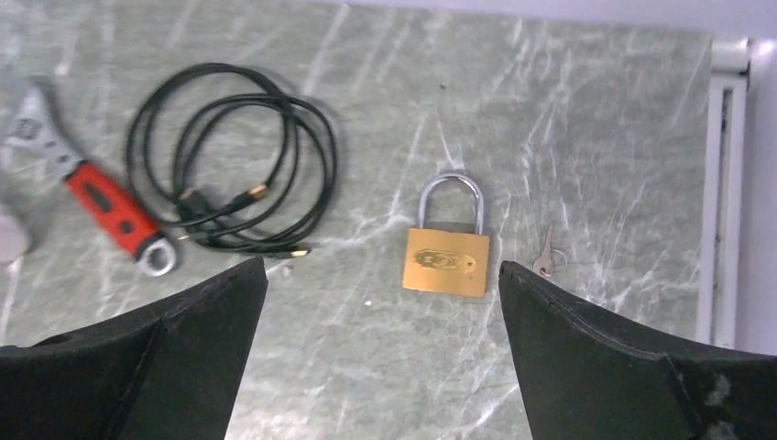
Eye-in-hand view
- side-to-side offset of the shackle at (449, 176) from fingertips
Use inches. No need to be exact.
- 2 inches right
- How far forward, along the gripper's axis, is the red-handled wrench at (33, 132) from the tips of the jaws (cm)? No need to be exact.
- about 22 centimetres
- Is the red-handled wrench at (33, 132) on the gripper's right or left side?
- left
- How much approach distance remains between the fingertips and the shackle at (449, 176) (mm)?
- about 166 millimetres
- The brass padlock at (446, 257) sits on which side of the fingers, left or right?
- right
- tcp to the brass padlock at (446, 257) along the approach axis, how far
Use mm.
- about 102 millimetres
